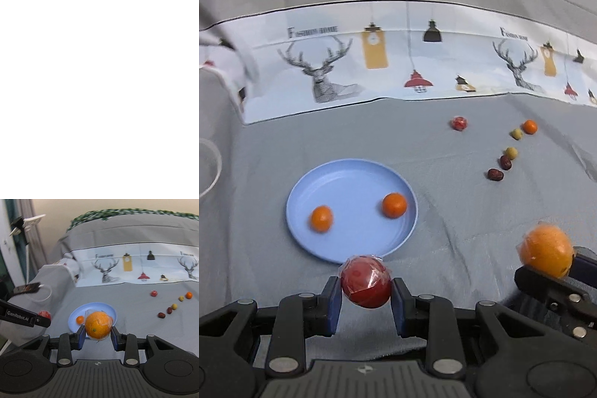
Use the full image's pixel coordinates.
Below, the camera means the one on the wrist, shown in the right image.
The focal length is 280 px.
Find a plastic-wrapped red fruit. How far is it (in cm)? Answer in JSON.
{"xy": [365, 280], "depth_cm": 14.2}
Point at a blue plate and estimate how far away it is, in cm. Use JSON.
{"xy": [301, 206], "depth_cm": 42.3}
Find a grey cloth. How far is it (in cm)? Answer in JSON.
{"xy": [451, 191], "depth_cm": 46.2}
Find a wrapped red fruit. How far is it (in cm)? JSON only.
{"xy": [459, 123], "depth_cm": 55.5}
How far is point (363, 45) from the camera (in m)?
0.618
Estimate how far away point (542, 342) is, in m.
0.062
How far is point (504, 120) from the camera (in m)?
0.597
